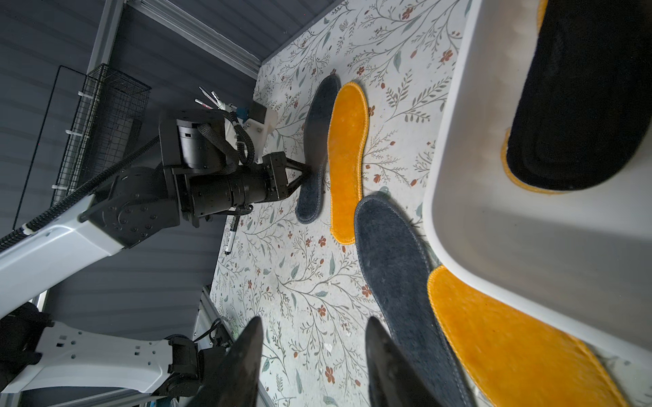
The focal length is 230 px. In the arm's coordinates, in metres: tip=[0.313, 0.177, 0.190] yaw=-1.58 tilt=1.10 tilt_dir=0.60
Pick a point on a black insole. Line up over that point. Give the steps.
Black insole: at (585, 103)
Going straight down, the gripper lands at: (461, 310)
Error right in the image: about 0.108 m
Error up in the image: about 0.130 m
Image right, in the arm's axes = (cos(yaw), sin(yaw)) = (cos(-1.58), sin(-1.58)) = (-0.009, -1.000)
Image up, in the arm's axes = (-sin(yaw), cos(yaw)) = (1.000, -0.009)
Move = error right * image right + error up * image up = 0.108 * (-0.009, -1.000) + 0.130 * (1.000, -0.009) = (0.129, -0.109) m
Goal = tip + move = (0.313, 0.177) + (0.129, -0.109) = (0.442, 0.068) m
Distance to move = sqrt(0.129^2 + (-0.109)^2) = 0.169 m
Lined up before moving (within 0.02 m)? 0.169 >= 0.02, so no
